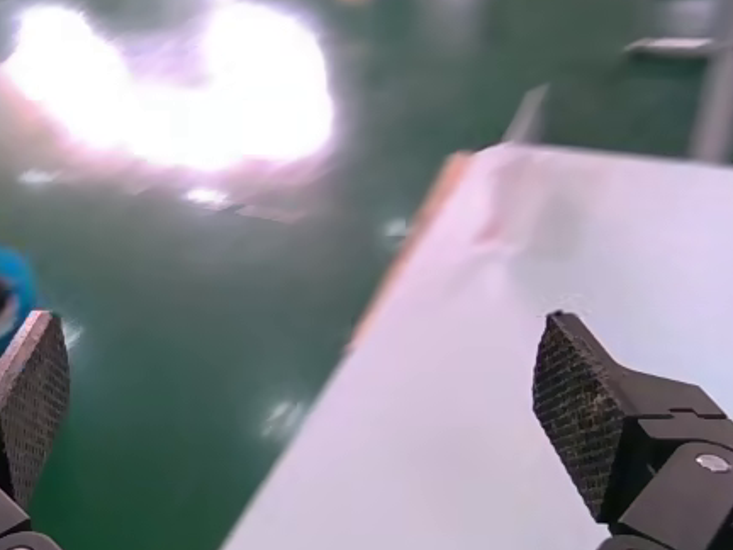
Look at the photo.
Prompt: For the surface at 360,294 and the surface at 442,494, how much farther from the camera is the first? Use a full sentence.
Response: The depth of the surface at 360,294 exceeds that of the surface at 442,494 by 4 feet.

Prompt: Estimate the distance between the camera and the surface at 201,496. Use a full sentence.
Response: The photo places the surface at 201,496 at a depth of 4 feet.

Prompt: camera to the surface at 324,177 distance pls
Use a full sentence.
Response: Relative to the camera, the surface at 324,177 sits at a depth of 7 feet.

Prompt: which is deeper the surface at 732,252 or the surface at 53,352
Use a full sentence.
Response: Of the surface at 732,252 and the surface at 53,352, the more distant from the viewpoint is the surface at 732,252.

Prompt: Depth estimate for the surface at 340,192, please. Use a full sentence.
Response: Seen from the camera, the surface at 340,192 lies at a depth of 7 feet.

